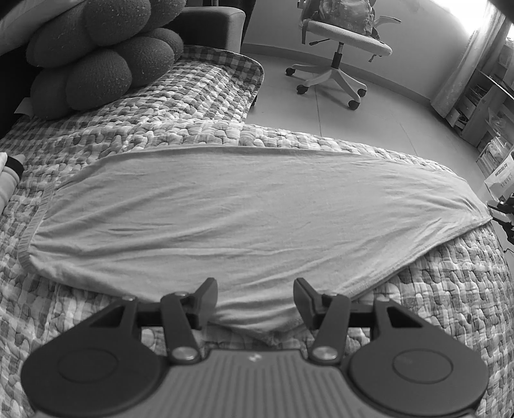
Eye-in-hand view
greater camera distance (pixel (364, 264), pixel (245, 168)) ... pixel (245, 168)
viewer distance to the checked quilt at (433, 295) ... 185 millimeters
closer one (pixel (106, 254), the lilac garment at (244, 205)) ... pixel (106, 254)
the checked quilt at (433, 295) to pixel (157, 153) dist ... 321 millimeters
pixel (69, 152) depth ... 262 millimeters
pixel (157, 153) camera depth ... 231 millimeters
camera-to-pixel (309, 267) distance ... 183 millimeters
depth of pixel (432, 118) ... 1487 millimeters
